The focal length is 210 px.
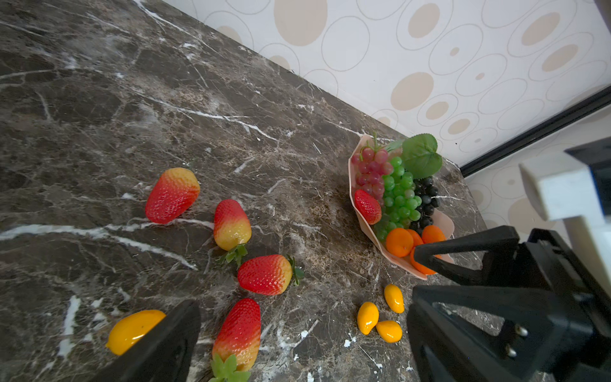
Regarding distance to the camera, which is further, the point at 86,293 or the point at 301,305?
the point at 301,305

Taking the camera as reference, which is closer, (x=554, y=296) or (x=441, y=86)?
(x=554, y=296)

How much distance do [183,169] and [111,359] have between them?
163 mm

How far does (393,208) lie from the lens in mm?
396

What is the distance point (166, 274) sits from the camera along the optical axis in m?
0.211

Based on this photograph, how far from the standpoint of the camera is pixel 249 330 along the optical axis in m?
0.201

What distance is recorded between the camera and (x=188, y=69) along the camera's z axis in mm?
339

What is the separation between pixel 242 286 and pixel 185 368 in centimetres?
15.2

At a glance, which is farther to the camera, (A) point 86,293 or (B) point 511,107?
(B) point 511,107

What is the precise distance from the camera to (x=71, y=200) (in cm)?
19.9

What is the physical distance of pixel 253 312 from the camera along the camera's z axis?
8.51 inches

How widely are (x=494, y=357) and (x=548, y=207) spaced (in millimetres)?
107

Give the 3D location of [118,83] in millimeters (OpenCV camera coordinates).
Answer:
(-234, -127, 270)

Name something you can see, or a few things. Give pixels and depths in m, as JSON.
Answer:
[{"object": "marble tabletop", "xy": [100, 115], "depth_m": 0.243}, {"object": "yellow ovals", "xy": [367, 316], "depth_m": 0.284}]

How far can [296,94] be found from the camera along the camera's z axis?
458 mm

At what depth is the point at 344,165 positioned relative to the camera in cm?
43.3

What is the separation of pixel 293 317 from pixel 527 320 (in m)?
0.204

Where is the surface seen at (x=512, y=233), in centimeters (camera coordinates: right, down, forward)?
(17.5, 3.4, 17.9)
